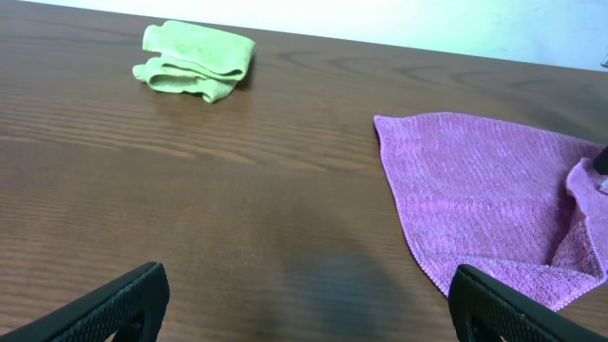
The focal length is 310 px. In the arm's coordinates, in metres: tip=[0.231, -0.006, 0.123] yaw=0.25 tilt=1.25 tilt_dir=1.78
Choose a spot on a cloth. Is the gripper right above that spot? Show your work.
Cloth: pixel (201, 65)
Where the gripper would land: below the image
Gap right in the image ≈ -0.118 m
Gap up in the image ≈ 0.312 m
Image right, in the arm's axes = (cos(yaw), sin(yaw)) = (cos(0.25), sin(0.25)) = (0.969, 0.247)
Image up, in the arm's axes = (-sin(yaw), cos(yaw)) = (-0.247, 0.969)
Move = gap right * image right + gap up * image up = -0.118 * (0.969, 0.247) + 0.312 * (-0.247, 0.969) = (-0.191, 0.273) m
Goal = tip + move = (0.231, -0.006) + (-0.191, 0.273) = (0.040, 0.267) m
Length of the move = sqrt((-0.191)^2 + 0.273^2) = 0.333 m
Lined up (within 0.02 m)? 0.333 >= 0.02, so no
